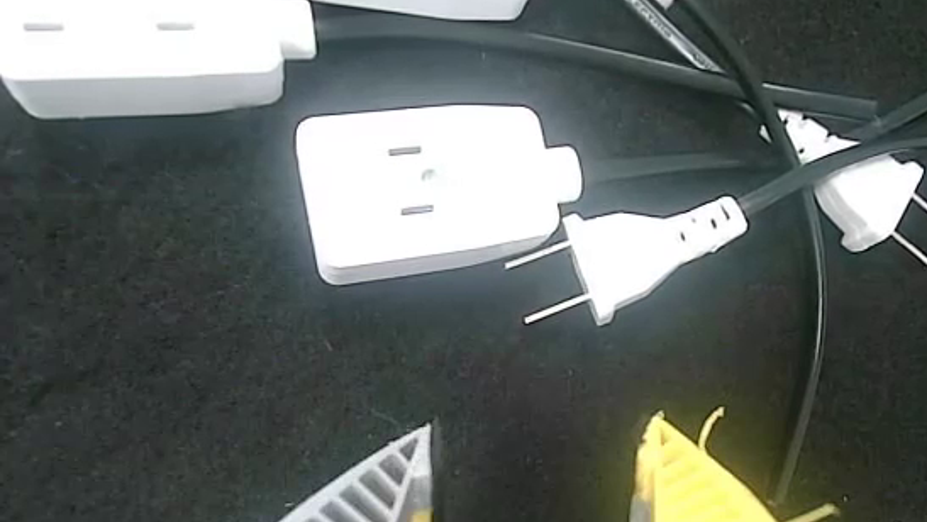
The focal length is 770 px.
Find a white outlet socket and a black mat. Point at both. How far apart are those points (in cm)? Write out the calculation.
White outlet socket: at (424, 188), depth ≈ 15.0 cm
Black mat: at (153, 453), depth ≈ 15.4 cm
Gap in the image plane ≈ 7.5 cm
Depth gap = 15.4 - 15.0 = 0.4 cm
Total distance = √(gap in the image plane² + depth gap²) = √(7.5² + 0.4²) = 7.5 cm
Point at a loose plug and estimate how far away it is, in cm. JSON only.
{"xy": [636, 258], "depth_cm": 16.4}
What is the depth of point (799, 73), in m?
0.194
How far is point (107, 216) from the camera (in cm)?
15.7
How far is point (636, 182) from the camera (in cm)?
17.9
